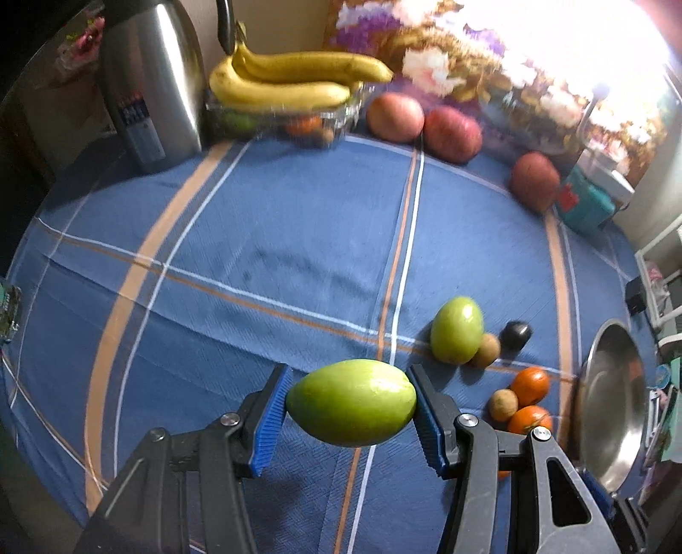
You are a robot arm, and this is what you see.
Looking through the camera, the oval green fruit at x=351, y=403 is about 8.4 cm away.
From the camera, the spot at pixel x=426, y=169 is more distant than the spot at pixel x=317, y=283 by 6.8 cm.
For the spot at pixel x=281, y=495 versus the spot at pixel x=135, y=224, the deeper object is the spot at pixel x=135, y=224.
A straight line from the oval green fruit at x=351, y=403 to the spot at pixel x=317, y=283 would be 12.7 cm long.
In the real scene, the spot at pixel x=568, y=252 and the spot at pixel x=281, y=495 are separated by 42.1 cm, point to point.
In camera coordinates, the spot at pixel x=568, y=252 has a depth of 26.0 cm.
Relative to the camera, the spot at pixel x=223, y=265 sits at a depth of 19.6 cm.
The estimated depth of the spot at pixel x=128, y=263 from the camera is 18.4 cm.
